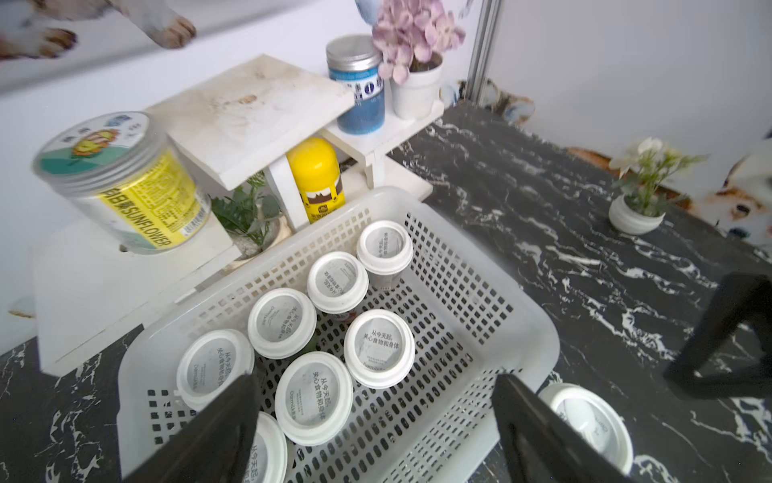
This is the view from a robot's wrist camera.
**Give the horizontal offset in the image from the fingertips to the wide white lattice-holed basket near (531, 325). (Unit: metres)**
Just about 0.147 metres right.

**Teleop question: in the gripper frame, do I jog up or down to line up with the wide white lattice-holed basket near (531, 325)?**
For pointing at the wide white lattice-holed basket near (531, 325), the required vertical shift in gripper coordinates is down.

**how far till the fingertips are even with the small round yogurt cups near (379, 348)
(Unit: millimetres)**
The small round yogurt cups near (379, 348) is 130 millimetres ahead.

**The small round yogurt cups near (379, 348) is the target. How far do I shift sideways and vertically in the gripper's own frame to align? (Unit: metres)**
The alignment correction needed for the small round yogurt cups near (379, 348) in the end effector's frame is 0.002 metres right and 0.127 metres down.

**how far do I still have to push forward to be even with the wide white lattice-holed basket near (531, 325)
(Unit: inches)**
5.2 inches along the approach axis.

